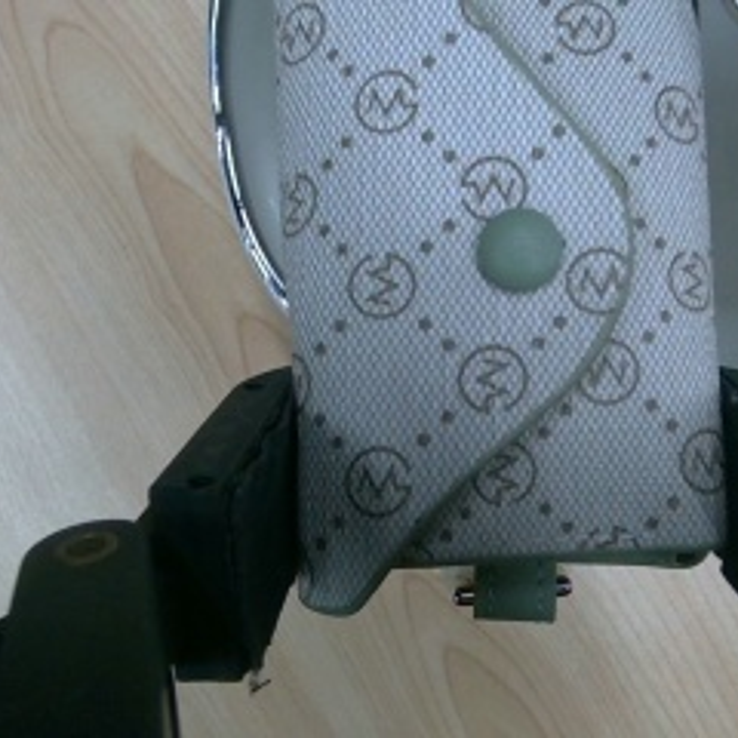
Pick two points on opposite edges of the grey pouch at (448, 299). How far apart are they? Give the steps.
True size ~ 5.3 cm
Opposite edges: (290, 307), (708, 288)
Size in the image = sqrt((708 - 290)**2 + (307 - 288)**2) = 418 px
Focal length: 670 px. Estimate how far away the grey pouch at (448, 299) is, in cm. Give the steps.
Depth = focal length * true size / size in the image = 670 * 5.3 / 418 = 8.5 cm
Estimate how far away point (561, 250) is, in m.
0.082
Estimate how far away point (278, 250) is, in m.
0.137
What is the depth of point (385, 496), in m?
0.083
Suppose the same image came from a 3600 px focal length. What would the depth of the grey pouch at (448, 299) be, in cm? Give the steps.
Depth = focal length * true size / size in the image = 3600 * 5.3 / 418 = 45.6 cm
